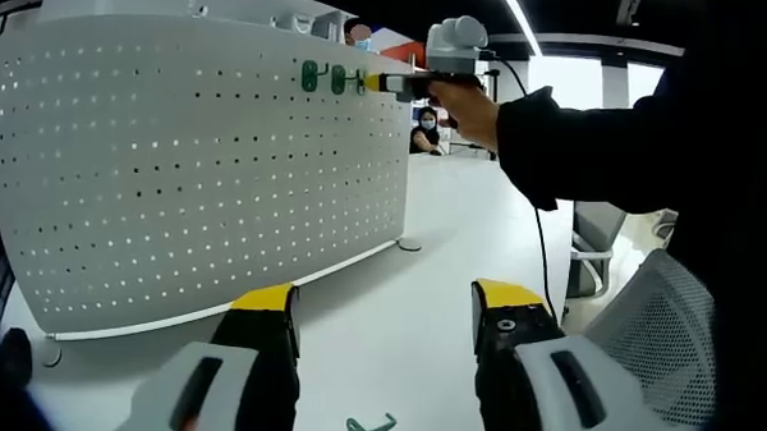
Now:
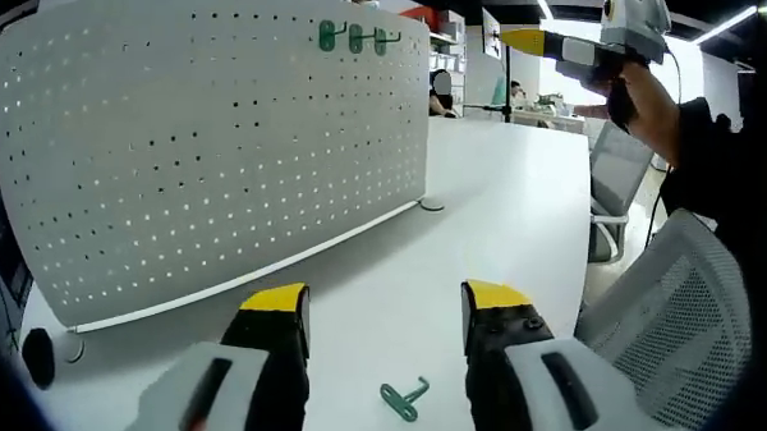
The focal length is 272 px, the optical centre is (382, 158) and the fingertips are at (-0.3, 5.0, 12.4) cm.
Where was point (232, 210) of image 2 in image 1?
[210, 242]
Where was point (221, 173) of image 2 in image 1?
[201, 205]
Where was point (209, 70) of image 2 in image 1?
[198, 104]
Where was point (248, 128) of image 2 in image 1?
[229, 163]
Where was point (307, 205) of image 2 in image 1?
[284, 241]
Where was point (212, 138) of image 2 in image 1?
[194, 171]
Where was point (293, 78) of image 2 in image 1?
[276, 116]
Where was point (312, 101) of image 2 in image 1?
[293, 139]
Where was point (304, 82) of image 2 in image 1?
[286, 121]
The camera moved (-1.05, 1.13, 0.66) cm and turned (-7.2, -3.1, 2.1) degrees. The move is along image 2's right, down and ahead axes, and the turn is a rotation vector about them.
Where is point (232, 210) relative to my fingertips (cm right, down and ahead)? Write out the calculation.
Match in image 1: (210, 242)
Lens distortion: too large to triangulate
Depth ≈ 28.4 cm
Right of the camera ≈ -18.0 cm
Down from the camera ≈ 6.2 cm
Offset = (right, down, depth) - fingertips = (-18.0, 6.2, 28.4) - (-0.3, 5.0, 12.4) = (-17.7, 1.2, 16.0) cm
Would the fingertips close on that exact spot? no
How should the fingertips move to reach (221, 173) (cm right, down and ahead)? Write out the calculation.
Match in image 1: (201, 205)
Lens distortion: too large to triangulate
Depth ≈ 26.9 cm
Right of the camera ≈ -18.3 cm
Down from the camera ≈ 1.7 cm
Offset = (right, down, depth) - fingertips = (-18.3, 1.7, 26.9) - (-0.3, 5.0, 12.4) = (-18.0, -3.3, 14.5) cm
Would the fingertips close on that exact spot? no
